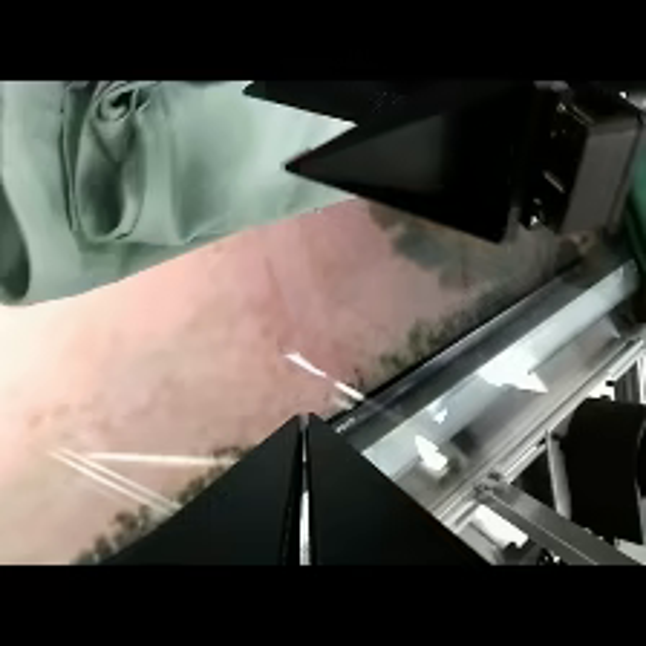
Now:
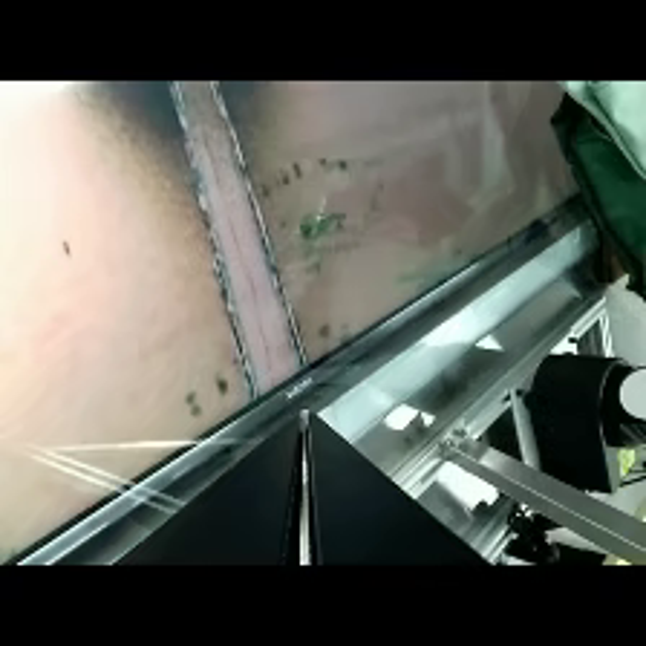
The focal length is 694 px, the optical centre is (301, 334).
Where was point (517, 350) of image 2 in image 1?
[555, 391]
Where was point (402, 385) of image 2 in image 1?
[442, 424]
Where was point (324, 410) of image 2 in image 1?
[367, 449]
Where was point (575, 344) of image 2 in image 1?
[612, 387]
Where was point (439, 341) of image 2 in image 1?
[482, 380]
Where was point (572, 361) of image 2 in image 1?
[609, 406]
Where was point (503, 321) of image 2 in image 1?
[544, 361]
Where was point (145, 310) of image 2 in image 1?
[203, 345]
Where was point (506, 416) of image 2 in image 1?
[540, 461]
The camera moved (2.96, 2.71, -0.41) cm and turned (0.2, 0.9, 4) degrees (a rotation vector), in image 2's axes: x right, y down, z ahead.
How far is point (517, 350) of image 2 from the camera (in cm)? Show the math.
Match in image 1: (555, 391)
Lens distortion: small
Corrected for the turn = (555, 391) rotated by (-0.2, -0.9, -4) degrees = (546, 376)
Parallax in x = 546 - 517 = 29 px
Pixels from centre = 546 - 301 = 245 px
Depth = (focal length * move right - pixels from centre * move ahead) / parallax = (694 * 2.96 - 245 * (-0.41)) / 29 = (2054.24 - (-100.45)) / 29 = 2154.69 / 29 = 74.3 cm
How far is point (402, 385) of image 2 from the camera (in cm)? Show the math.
Match in image 1: (442, 424)
Lens distortion: small
Corrected for the turn = (442, 424) rotated by (-0.2, -0.9, -4) degrees = (437, 417)
Parallax in x = 437 - 402 = 35 px
Pixels from centre = 437 - 301 = 136 px
Depth = (focal length * move right - pixels from centre * move ahead) / parallax = (694 * 2.96 - 136 * (-0.41)) / 35 = (2054.24 - (-55.76)) / 35 = 2110 / 35 = 60.3 cm
